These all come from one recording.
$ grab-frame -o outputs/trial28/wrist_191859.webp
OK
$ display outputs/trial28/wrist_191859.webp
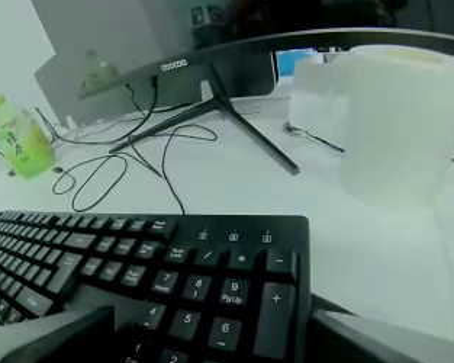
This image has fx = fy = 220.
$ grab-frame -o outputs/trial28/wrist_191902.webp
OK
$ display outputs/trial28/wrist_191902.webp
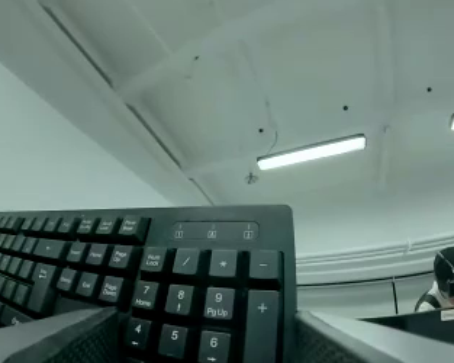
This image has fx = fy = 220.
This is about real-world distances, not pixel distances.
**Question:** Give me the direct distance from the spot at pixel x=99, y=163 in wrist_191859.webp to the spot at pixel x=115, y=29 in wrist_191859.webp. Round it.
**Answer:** 9 inches

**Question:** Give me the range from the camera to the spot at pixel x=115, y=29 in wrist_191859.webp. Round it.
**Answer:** 11 inches

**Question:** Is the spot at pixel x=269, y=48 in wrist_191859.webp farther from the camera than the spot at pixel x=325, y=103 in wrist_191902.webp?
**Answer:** no

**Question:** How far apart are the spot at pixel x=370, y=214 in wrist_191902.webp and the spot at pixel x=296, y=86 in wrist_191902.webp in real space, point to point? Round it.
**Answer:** 82 inches

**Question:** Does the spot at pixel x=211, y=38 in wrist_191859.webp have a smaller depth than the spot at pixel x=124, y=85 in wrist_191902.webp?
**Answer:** yes

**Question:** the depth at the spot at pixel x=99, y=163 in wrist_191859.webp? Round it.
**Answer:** 14 inches

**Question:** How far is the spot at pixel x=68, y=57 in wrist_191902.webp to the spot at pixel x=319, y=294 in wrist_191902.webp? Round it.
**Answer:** 175 inches

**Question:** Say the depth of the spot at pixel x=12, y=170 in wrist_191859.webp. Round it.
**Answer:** 19 inches

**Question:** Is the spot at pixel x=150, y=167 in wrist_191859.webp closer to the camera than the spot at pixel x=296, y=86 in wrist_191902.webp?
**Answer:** yes

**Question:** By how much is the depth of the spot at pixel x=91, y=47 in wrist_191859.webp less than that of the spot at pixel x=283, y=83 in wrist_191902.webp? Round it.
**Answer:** 81 inches

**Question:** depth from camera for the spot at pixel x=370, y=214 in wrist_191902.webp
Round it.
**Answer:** 114 inches

